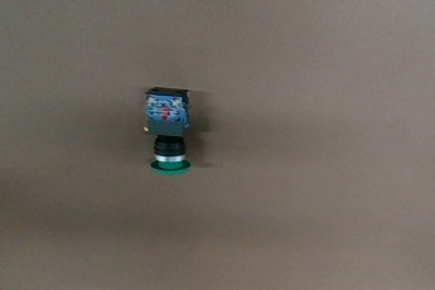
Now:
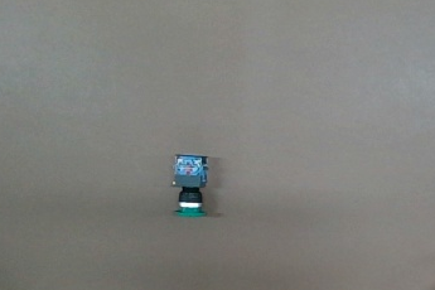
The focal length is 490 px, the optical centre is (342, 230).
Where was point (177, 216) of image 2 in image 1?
[153, 170]
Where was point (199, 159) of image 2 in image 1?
[178, 98]
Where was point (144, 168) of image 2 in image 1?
[102, 104]
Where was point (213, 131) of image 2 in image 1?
[194, 56]
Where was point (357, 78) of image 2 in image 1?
out of view
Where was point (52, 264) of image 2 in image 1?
out of view
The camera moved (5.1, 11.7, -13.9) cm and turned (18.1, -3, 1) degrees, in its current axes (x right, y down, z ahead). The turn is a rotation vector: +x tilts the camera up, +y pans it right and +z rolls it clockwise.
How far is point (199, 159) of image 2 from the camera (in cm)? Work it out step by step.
In image 1: (178, 98)
Lens distortion: small
Corrected for the turn = (178, 98) rotated by (-18.1, 3, -1) degrees = (210, 259)
Disparity in y = 259 - 159 = 100 px
Pixels from centre = 259 - 230 = 29 px
Depth = (focal length · move down - pixels from centre · move ahead) / disparity = (490 · 11.7 - 29 · (-13.9)) / 100 = (5733 - (-403.1)) / 100 = 6136.1 / 100 = 61.4 cm
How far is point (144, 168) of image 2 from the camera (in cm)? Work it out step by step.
In image 1: (102, 104)
Lens distortion: small
Corrected for the turn = (102, 104) rotated by (-18.1, 3, -1) degrees = (139, 266)
Disparity in y = 266 - 168 = 98 px
Pixels from centre = 266 - 230 = 36 px
Depth = (focal length · move down - pixels from centre · move ahead) / disparity = (490 · 11.7 - 36 · (-13.9)) / 98 = (5733 - (-500.4)) / 98 = 6233.4 / 98 = 63.6 cm
